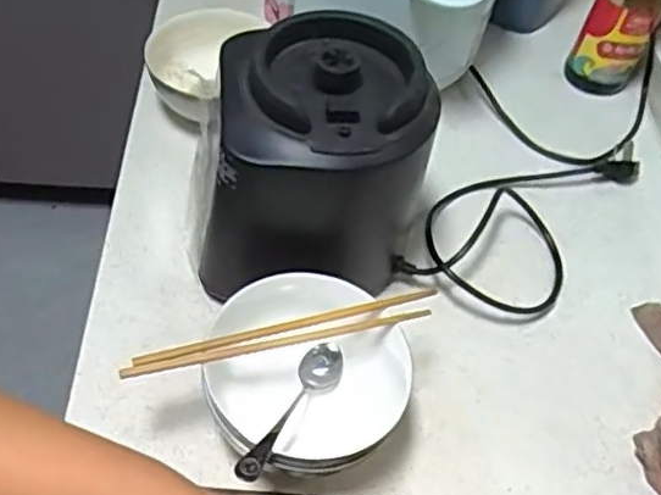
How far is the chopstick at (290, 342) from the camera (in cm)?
52.7
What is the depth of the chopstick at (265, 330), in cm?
53.6
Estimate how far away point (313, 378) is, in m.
0.499
